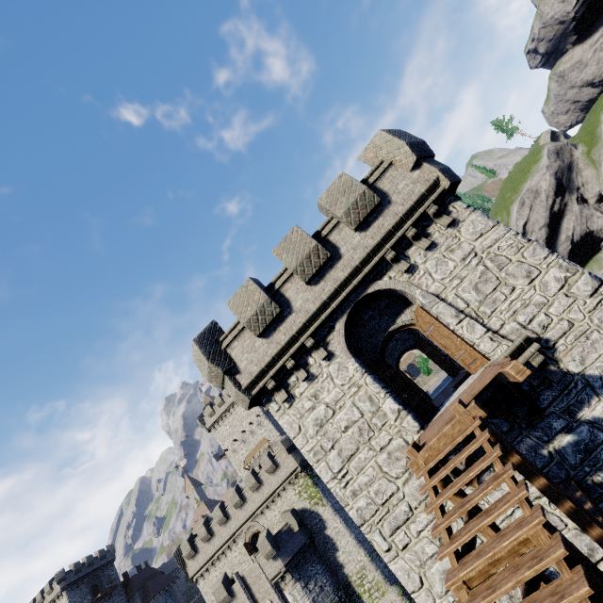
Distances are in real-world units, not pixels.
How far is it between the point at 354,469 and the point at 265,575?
1240 inches

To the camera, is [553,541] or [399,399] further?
[399,399]

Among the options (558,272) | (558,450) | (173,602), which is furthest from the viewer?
(173,602)

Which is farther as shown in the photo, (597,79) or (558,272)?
(597,79)

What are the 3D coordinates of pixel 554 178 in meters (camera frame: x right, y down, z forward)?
(45.47, -22.10, 54.19)

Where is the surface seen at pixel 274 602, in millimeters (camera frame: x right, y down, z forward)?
(-2673, 29969, 30016)

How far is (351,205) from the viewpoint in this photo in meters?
10.3

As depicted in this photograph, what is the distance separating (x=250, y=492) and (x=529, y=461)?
3848 cm

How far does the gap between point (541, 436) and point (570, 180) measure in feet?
227

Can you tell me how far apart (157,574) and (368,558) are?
203 ft

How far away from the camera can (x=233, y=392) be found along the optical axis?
10852mm

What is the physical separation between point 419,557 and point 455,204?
411 inches

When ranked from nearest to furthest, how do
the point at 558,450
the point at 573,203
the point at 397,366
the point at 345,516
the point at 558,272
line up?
the point at 558,450 → the point at 558,272 → the point at 397,366 → the point at 345,516 → the point at 573,203

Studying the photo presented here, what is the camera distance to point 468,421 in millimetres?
5957

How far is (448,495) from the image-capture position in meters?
5.27

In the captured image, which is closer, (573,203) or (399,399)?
(399,399)

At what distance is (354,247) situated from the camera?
1043 cm

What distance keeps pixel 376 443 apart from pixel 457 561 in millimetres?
4578

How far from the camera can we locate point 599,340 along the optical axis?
7.82 m

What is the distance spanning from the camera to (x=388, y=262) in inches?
407

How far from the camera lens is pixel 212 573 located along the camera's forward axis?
3631 centimetres

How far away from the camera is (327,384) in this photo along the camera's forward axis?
10.1 metres

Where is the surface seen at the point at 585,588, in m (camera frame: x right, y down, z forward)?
(2.93, 2.96, 3.11)
